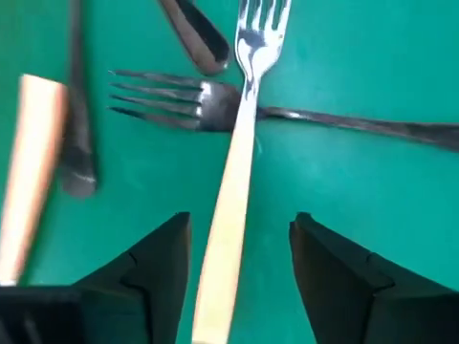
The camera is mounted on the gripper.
[request] If we want the dark-grey fork near <303, 114> and the cream-handled fork near <230, 163> less likely to touch, which way should the dark-grey fork near <303, 114> be nudged sideways in the picture, right or left?
[reply] right
[request] To close the gap between the cream-handled fork near <230, 163> and the dark-grey fork near <303, 114> by moving only the dark-grey fork near <303, 114>, which way should the arm slide it in the image, right or left?
[reply] left
